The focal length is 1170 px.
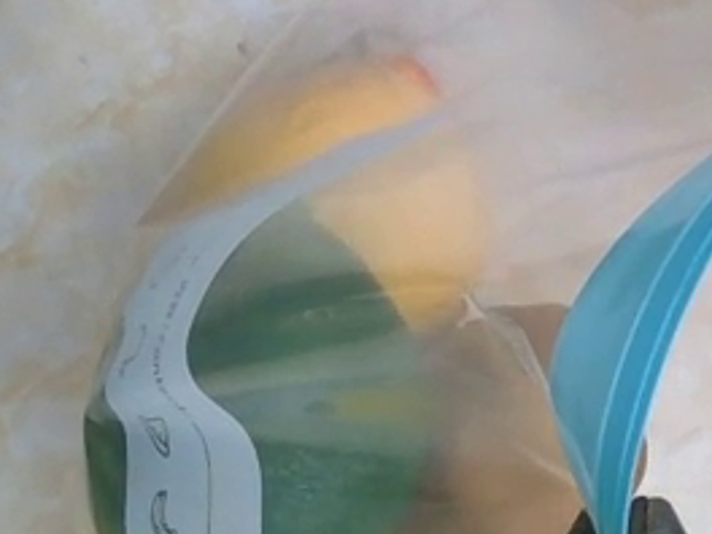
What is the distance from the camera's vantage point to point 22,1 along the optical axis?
34.2 cm

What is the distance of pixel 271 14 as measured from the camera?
355 mm

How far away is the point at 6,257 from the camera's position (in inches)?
13.06

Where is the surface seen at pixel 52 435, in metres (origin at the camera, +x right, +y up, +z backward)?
(-0.077, -0.045, -0.328)

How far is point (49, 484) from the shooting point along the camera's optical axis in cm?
32.5

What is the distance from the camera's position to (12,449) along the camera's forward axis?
0.325m

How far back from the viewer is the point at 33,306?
0.331 meters

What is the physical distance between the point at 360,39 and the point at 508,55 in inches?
1.75

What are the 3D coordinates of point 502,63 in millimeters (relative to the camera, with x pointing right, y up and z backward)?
(45, 61, -358)

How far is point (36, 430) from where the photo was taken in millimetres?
327

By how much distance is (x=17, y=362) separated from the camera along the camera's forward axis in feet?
1.078

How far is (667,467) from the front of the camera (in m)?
0.362

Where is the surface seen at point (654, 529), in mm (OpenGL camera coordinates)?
(33, -29, -126)
